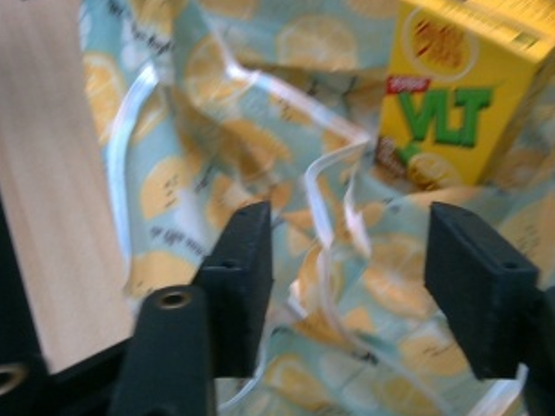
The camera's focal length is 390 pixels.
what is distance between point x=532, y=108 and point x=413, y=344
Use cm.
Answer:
Around 12.4 cm
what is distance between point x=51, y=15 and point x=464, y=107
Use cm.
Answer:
Around 38.4 cm
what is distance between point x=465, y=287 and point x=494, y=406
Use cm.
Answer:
Around 11.4 cm
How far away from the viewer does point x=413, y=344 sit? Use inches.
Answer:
Around 6.9 in
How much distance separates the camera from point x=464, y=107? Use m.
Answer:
Around 0.168 m
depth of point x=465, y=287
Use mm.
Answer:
Around 77 mm
